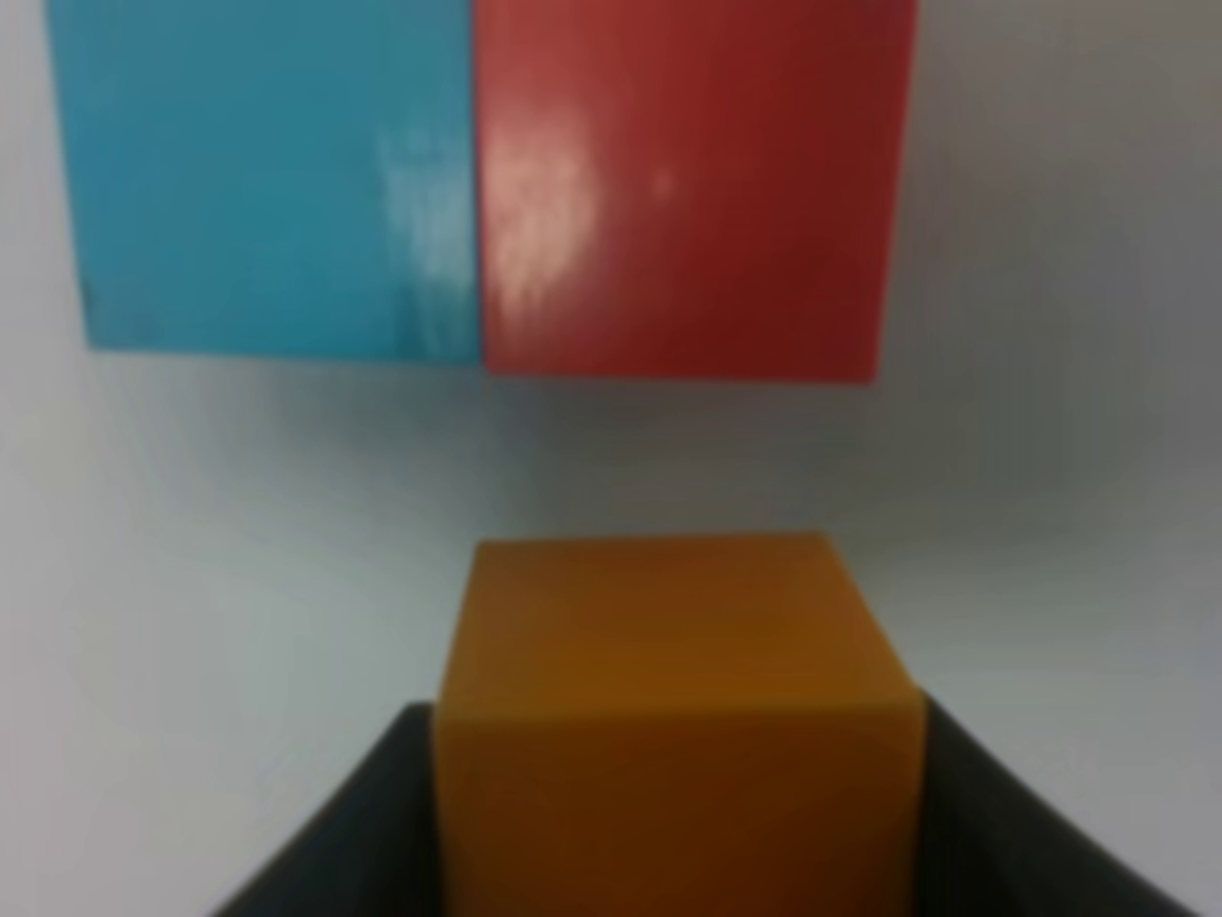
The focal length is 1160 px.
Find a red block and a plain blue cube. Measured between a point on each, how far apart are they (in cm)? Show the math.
Red block: at (690, 157), depth ≈ 11.0 cm
Plain blue cube: at (270, 153), depth ≈ 11.3 cm
Offset in the image plane ≈ 4.0 cm
Depth offset = 11.3 − 11.0 = 0.3 cm
Straight-line distance = √(offset in the image plane² + depth offset²) = √(4.0² + 0.3²) = 4.0 cm
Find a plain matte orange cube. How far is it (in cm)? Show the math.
Pixel: (680, 726)
Edge pixels: (436, 726), (923, 726)
Size in pixels = 923 − 436 = 487 px
Actual size ≈ 4.1 cm
Depth = focal length × actual size / size in pixels = 1160 × 4.1 / 487 = 9.8 cm
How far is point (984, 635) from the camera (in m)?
0.171
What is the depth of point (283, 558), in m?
0.173
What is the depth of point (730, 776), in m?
0.098
